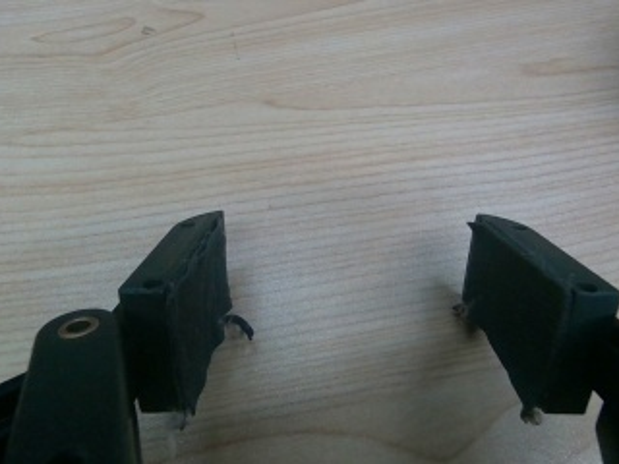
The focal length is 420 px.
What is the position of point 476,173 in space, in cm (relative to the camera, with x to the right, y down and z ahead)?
(5.0, -1.8, 12.5)

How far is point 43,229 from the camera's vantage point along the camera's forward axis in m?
0.115

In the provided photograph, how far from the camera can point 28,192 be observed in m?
0.120

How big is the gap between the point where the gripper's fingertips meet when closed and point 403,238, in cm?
1.7

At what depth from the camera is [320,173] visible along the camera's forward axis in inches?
4.91

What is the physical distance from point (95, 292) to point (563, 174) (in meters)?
0.136

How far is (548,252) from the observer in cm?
7.6

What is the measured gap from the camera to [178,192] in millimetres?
121

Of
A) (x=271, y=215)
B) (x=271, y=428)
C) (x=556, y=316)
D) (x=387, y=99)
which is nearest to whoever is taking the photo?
(x=556, y=316)

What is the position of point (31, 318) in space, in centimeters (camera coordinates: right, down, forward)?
(-6.9, 2.1, 10.3)

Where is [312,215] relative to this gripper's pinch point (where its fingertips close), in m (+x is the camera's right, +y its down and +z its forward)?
(-0.009, -0.012, 0.004)

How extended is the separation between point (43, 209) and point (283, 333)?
7.7cm

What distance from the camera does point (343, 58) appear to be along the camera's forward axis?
148 mm

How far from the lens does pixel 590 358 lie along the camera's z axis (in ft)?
0.221

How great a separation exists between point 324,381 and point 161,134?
89mm

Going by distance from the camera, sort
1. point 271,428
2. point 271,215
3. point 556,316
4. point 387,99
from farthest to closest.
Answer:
point 387,99 → point 271,215 → point 271,428 → point 556,316

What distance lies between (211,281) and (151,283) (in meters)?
0.017

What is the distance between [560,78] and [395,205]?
0.268 feet

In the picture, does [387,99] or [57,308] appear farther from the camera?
[387,99]

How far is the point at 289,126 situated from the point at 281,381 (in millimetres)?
77

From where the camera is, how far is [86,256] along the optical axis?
111 millimetres

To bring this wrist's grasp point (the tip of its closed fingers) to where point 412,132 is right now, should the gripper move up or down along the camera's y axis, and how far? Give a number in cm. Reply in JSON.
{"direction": "up", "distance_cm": 3.9}

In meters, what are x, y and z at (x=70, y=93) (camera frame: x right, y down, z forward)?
(-0.080, -0.046, 0.139)

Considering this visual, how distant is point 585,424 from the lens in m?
0.089

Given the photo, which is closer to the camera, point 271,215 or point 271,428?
point 271,428

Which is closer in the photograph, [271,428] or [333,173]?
[271,428]

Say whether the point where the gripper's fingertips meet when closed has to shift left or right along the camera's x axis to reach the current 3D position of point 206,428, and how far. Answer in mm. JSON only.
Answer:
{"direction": "left", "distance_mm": 32}
